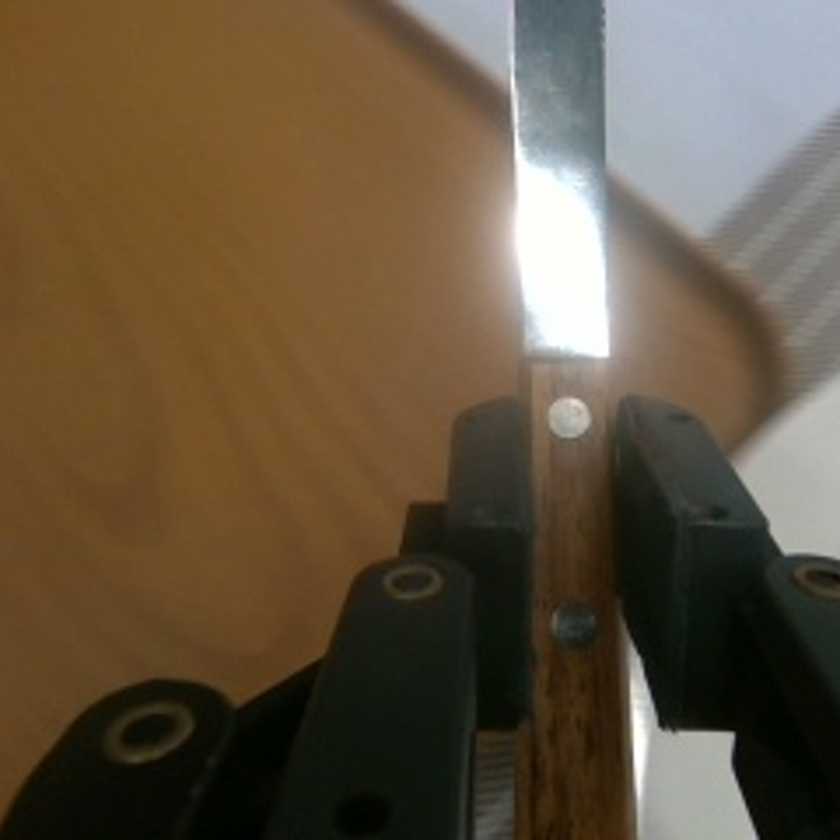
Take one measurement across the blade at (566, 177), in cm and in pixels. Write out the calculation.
Physical size ≈ 1.1 cm
Opposite edges: (517, 179), (605, 177)
Apparent size = √((605 − 517)² + (179 − 177)²) = 88 px
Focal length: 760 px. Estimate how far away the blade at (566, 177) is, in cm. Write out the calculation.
Distance = focal length × physical size ÷ apparent size = 760 × 1.1 ÷ 88 = 9.5 cm
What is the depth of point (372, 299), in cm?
20.3
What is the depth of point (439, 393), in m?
0.19
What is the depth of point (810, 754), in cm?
5.9
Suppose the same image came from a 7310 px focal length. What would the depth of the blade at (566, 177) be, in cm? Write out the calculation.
Distance = focal length × physical size ÷ apparent size = 7310 × 1.1 ÷ 88 = 91.4 cm
